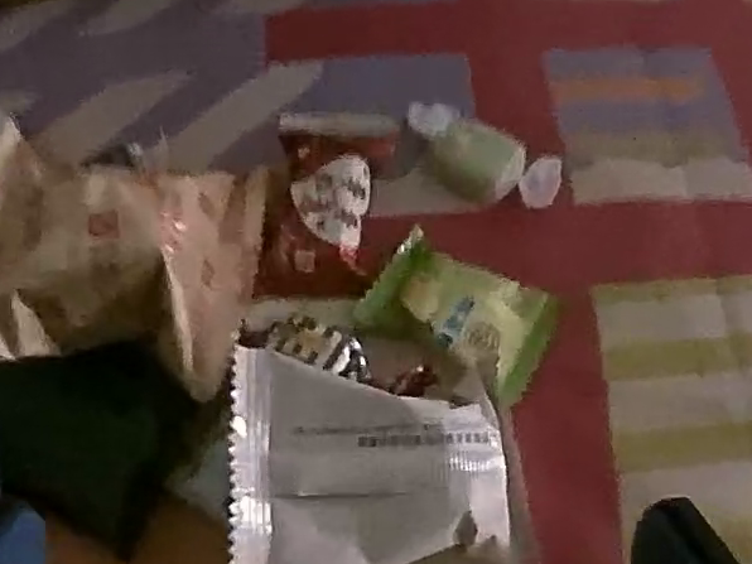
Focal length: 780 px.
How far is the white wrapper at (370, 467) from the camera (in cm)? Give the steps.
Real span ≈ 5.8 cm
Edge pixels: (232, 467), (505, 467)
Span in pixels = 505 - 232 = 273 px
Depth = focal length · real span / span in pixels = 780 · 5.8 / 273 = 16.6 cm
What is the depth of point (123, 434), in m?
0.19
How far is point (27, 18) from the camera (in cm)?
28.0
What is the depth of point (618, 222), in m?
0.21
